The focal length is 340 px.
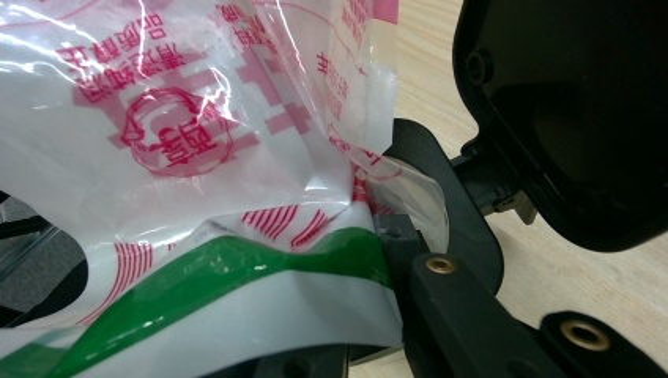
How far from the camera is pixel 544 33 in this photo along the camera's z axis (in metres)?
0.078

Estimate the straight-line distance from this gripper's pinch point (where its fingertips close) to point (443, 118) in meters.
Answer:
0.129

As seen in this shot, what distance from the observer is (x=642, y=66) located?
0.199 ft

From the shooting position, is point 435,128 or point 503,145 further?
point 435,128

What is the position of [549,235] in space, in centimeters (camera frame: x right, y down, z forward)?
(10.8, 2.3, 17.0)

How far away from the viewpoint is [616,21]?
62 mm

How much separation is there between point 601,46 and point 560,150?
0.085 feet

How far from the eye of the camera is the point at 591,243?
0.258 ft

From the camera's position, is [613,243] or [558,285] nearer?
[613,243]

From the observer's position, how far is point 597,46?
0.067 metres

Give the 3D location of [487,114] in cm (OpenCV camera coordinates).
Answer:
(4.8, -2.3, 10.6)

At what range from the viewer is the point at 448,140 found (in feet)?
0.681

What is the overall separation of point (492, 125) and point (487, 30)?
0.090 feet

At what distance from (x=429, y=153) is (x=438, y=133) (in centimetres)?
10.5

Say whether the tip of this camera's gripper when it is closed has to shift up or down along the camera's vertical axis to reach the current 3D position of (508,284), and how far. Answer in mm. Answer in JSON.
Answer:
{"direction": "down", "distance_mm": 40}

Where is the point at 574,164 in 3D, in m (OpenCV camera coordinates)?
(0.057, -0.006, 0.081)

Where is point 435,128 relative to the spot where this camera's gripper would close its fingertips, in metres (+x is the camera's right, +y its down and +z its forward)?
(0.055, -0.044, 0.101)

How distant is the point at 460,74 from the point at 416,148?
0.028 metres

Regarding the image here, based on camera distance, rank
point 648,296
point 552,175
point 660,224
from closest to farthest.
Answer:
point 660,224 → point 552,175 → point 648,296

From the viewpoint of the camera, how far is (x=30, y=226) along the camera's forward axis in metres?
1.123

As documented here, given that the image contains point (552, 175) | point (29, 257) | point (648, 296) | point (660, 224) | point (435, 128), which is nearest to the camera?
point (660, 224)

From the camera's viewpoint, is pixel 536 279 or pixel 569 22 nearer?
pixel 569 22

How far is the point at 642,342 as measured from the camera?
0.143 meters

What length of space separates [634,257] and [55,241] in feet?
4.710

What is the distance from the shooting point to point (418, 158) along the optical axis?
0.106 meters

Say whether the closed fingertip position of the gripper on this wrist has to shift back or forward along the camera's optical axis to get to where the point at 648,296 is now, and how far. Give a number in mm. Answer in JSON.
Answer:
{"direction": "forward", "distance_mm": 36}

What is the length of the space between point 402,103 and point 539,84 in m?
0.148
